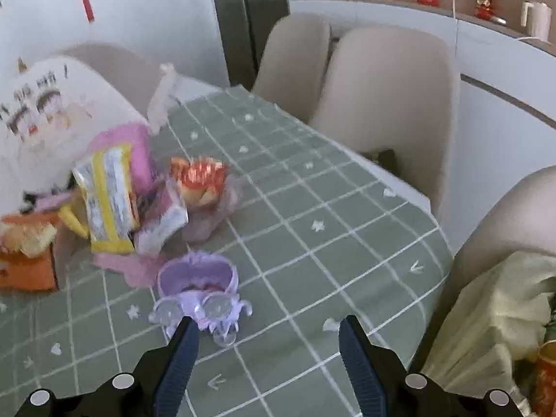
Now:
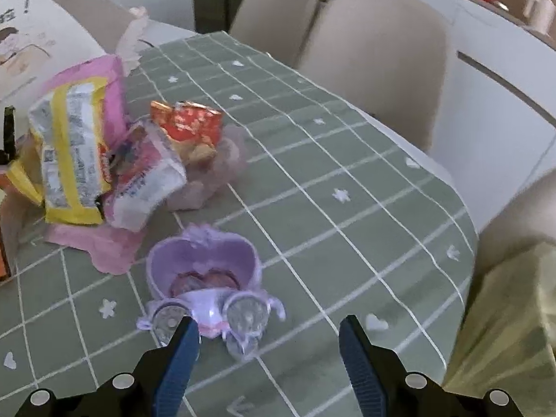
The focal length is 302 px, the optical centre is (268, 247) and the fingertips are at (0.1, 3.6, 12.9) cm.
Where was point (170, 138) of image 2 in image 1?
[184, 187]
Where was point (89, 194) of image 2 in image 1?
[123, 230]
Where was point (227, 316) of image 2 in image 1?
[204, 308]
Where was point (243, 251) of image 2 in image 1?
[225, 268]
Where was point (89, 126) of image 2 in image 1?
[121, 180]
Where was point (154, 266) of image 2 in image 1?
[162, 280]
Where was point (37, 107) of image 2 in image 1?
[81, 165]
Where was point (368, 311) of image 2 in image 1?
[327, 316]
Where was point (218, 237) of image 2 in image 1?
[206, 259]
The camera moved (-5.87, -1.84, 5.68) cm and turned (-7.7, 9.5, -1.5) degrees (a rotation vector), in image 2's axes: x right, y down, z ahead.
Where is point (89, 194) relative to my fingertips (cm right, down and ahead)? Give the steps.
Match in image 1: (123, 230)
Lens distortion: too large to triangulate
Depth by eye ~ 19.6 cm
Right of the camera ~ -13.5 cm
Down from the camera ~ -4.0 cm
Offset = (right, down, depth) - fingertips = (-13.5, -4.0, 19.6) - (0.1, 3.6, 12.9) = (-13.6, -7.6, 6.7) cm
Is that point where the fingertips would close? no
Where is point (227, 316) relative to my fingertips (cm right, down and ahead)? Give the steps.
Match in image 1: (204, 308)
Lens distortion: small
Corrected for the turn = (204, 308) rotated by (7.7, -9.5, 1.5) degrees = (150, 266)
Parallax in x = 150 - 227 = -77 px
Pixels from centre = 150 - 268 = -118 px
Depth = (focal length * move right - pixels from centre * move ahead) / parallax = (302 * (-5.87) - (-118) * 5.68) / (-77) = (-1772.74 - (-670.24)) / (-77) = -1102.5 / (-77) = 14.3 cm
Right of the camera = (x - centre x) * depth / focal length = (227 - 268) * 14.3 / 302 = -1.9 cm
Down from the camera = (y - centre y) * depth / focal length = (316 - 247) * 14.3 / 302 = 3.3 cm
Offset = (right, down, depth) - fingertips = (-1.9, 3.3, 14.3) - (0.1, 3.6, 12.9) = (-2.0, -0.3, 1.4) cm
Is that point where the fingertips would close? maybe
